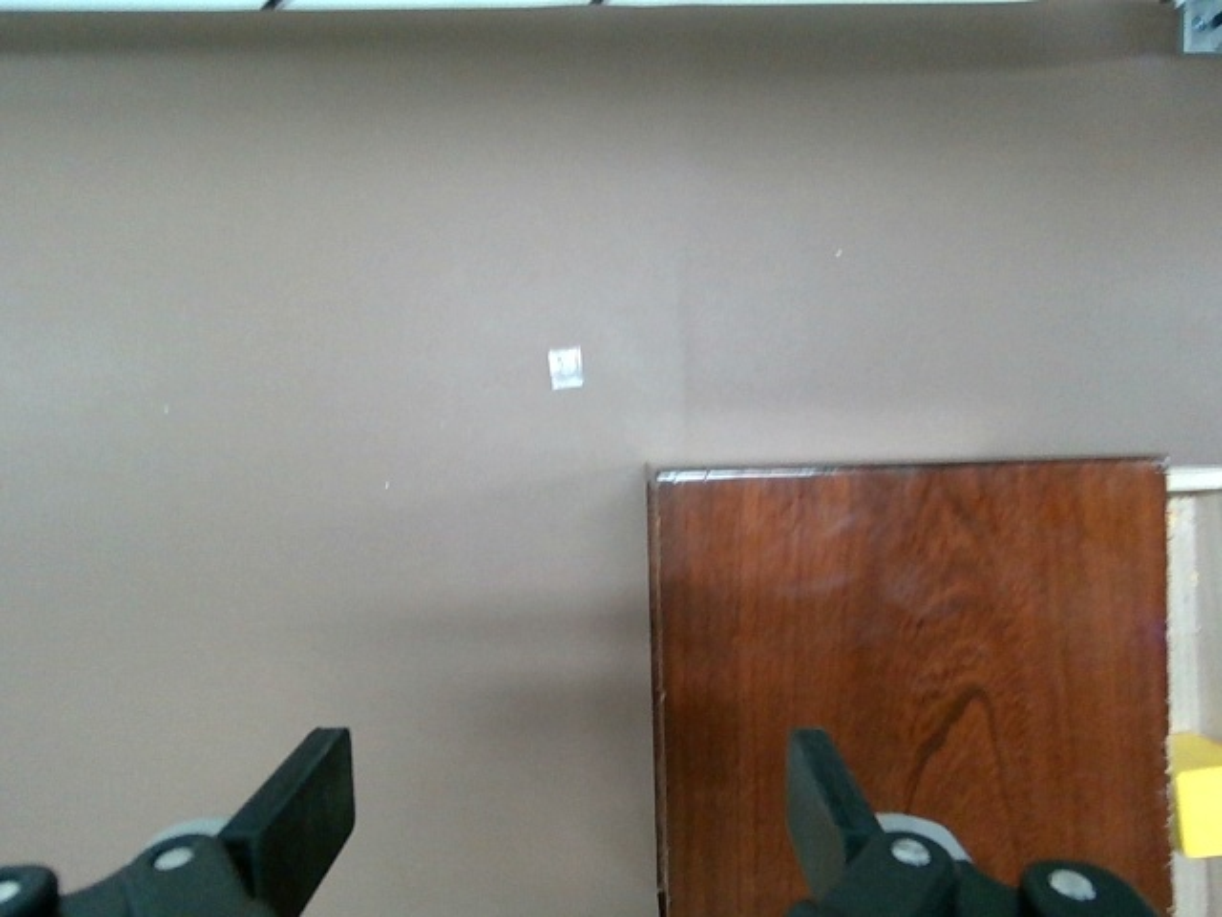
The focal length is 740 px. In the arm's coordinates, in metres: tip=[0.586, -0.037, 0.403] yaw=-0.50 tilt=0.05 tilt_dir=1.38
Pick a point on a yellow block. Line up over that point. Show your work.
Yellow block: at (1194, 755)
Spot straight below the gripper: (612, 523)
Error right in the picture ≈ 0.339 m
Error up in the picture ≈ -0.124 m
Picture right, in the arm's axes = (cos(yaw), sin(yaw)) = (cos(-0.50), sin(-0.50)) = (0.878, -0.479)
Picture up, in the arm's axes = (-sin(yaw), cos(yaw)) = (0.479, 0.878)
Move = error right × picture right + error up × picture up = 0.339 × (0.878, -0.479) + (-0.124) × (0.479, 0.878) = (0.238, -0.271) m
Goal = tip + move = (0.586, -0.037) + (0.238, -0.271) = (0.824, -0.308) m
Distance to move = √(0.238² + (-0.271)²) = 0.361 m
Already lined up (within 0.02 m)? 0.361 ≥ 0.02, so no
